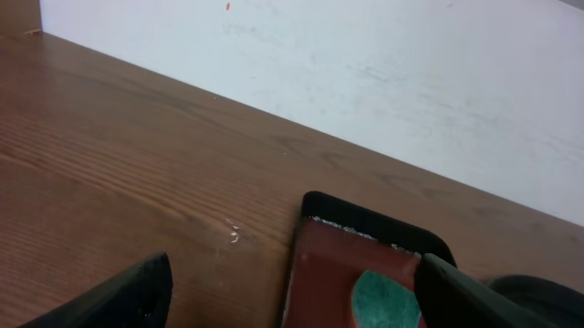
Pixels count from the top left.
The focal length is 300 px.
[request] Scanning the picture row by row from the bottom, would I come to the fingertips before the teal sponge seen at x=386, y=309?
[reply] No.
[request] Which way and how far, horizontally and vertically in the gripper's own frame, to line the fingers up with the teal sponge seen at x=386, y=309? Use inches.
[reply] You'd move 3 in to the right and 6 in down.
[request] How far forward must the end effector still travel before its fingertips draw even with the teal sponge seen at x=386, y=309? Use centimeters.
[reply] Close to 11 cm.
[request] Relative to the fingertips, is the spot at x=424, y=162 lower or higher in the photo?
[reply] In the photo, the spot at x=424, y=162 appears higher than the fingertips.
